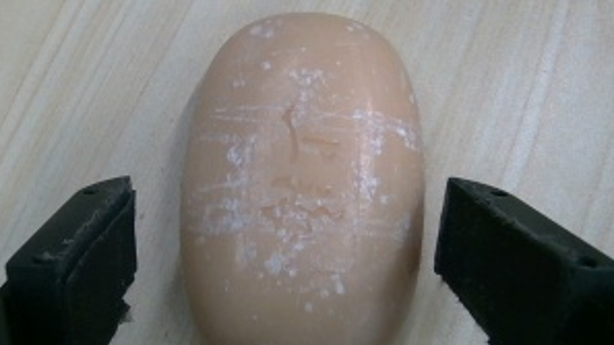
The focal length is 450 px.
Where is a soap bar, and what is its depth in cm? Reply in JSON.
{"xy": [304, 176], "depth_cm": 9.9}
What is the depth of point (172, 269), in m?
0.124
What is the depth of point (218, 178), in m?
0.102
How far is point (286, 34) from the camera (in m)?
0.110
